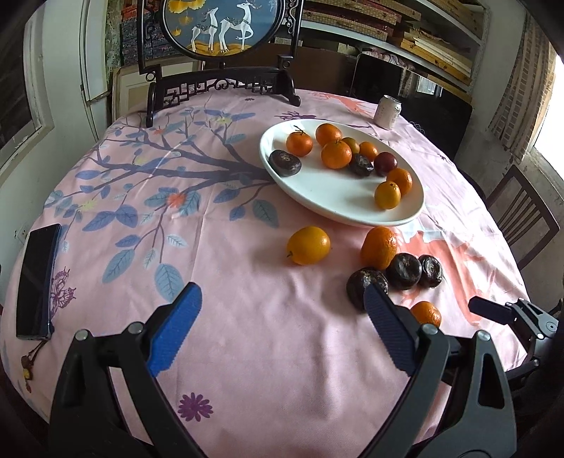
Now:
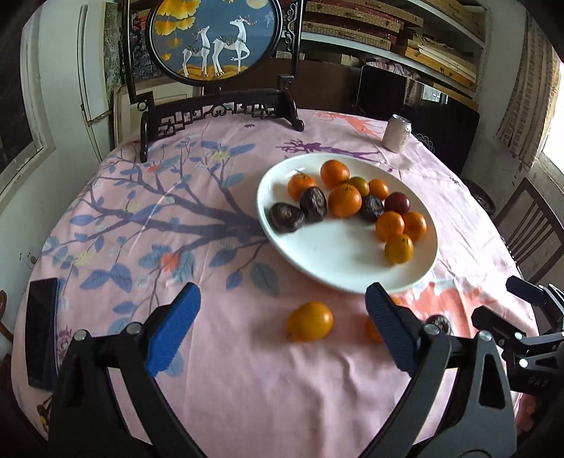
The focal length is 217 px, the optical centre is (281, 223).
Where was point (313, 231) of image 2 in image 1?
[308, 176]
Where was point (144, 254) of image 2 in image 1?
[151, 195]
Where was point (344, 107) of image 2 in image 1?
[339, 92]
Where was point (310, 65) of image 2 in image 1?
[307, 51]
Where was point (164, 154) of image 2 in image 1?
[169, 120]
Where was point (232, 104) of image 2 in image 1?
[233, 80]
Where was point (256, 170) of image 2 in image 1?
[256, 131]
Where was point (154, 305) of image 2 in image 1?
[158, 235]
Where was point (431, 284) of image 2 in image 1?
[419, 232]
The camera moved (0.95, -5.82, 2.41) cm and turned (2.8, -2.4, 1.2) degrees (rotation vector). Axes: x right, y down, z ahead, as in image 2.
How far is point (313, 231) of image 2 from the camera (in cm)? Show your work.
Same point in image 1: (308, 176)
Lens distortion: small
With the camera's turn undone = (308, 176) rotated by (-2.8, 2.4, -1.2) degrees = (316, 186)
Shift in y = 186 − 231 = -45 px
Pixels from centre = 186 − 223 = -37 px
Depth = (focal length × move down − pixels from centre × move ahead) / shift = (217 × (-5.82) − (-37) × 2.41) / (-45) = (-1262.94 − (-89.17)) / (-45) = -1173.77 / (-45) = 26.1 cm
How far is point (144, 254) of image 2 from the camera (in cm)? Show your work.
Same point in image 1: (151, 195)
Lens distortion: too large to triangulate
Depth ≈ 22.6 cm
